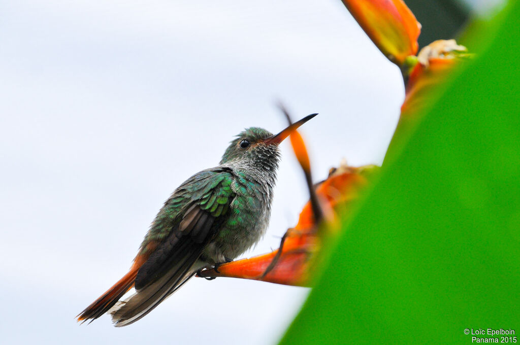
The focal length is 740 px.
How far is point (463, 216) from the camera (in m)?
0.093
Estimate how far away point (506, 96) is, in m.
0.092
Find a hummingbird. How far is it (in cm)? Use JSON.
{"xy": [201, 226], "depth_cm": 22.2}
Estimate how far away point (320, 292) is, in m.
0.093
